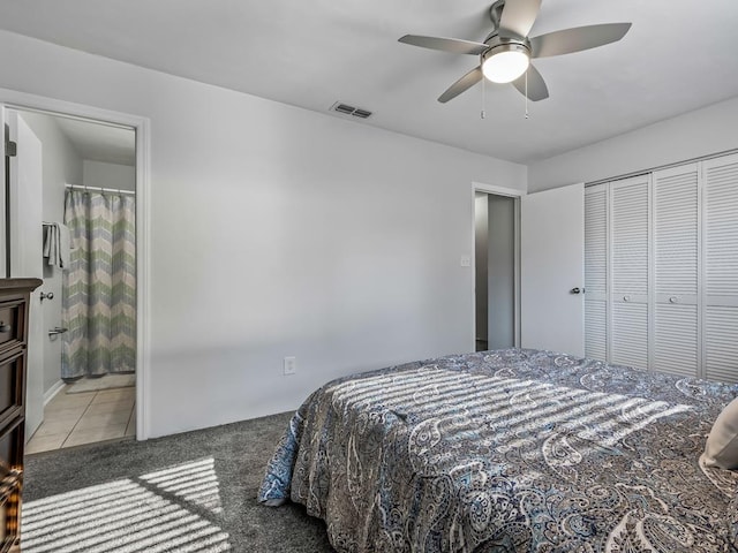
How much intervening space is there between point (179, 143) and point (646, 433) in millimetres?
2828

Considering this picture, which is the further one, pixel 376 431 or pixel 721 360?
pixel 721 360

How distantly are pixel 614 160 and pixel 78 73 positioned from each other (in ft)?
14.0

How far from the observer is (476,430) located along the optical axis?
3.40 ft

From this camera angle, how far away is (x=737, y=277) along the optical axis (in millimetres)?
2715

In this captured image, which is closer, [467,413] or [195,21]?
[467,413]

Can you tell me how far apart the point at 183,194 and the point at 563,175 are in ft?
12.1

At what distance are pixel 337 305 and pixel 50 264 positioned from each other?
100 inches

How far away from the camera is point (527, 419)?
111 cm

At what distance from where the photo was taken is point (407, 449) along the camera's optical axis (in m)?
0.99

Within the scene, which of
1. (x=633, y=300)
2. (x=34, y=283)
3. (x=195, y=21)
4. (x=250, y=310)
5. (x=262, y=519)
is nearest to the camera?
(x=34, y=283)

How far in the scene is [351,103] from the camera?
2756 mm

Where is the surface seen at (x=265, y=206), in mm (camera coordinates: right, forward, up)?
(-779, 2709, 527)

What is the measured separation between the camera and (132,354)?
4.06 metres

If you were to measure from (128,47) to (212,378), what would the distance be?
6.94 feet

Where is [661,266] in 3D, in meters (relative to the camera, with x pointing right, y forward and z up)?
(2.55, 3.13, 0.09)

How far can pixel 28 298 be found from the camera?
1.10 m

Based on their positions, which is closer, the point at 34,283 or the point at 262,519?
the point at 34,283

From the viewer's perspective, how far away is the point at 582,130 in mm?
3275

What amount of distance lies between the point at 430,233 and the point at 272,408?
6.94 ft

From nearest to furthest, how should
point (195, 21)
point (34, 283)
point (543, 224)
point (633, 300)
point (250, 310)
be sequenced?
1. point (34, 283)
2. point (195, 21)
3. point (250, 310)
4. point (633, 300)
5. point (543, 224)

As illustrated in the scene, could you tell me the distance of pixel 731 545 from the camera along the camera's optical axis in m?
0.58

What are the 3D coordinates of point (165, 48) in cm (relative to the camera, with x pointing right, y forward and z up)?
(-120, 211, 134)
